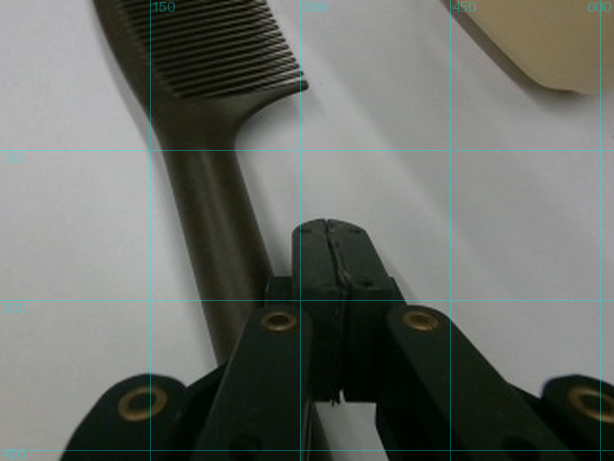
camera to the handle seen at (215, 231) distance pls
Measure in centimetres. approximately 8.5 cm
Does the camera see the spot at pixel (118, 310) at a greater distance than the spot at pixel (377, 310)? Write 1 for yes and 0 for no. 1
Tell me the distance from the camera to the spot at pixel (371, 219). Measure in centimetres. approximately 11.9 cm
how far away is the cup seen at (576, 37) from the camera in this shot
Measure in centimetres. approximately 10.9 cm
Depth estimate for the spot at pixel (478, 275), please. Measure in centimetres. approximately 11.7 cm
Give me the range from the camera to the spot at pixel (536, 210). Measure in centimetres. approximately 12.4 cm
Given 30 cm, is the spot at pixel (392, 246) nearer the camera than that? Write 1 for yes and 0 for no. 1
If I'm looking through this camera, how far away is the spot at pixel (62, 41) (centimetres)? approximately 12.7 cm
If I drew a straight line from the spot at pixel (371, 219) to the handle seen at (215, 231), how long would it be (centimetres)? approximately 5.0 cm
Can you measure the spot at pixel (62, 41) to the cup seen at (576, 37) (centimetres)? approximately 14.8 cm
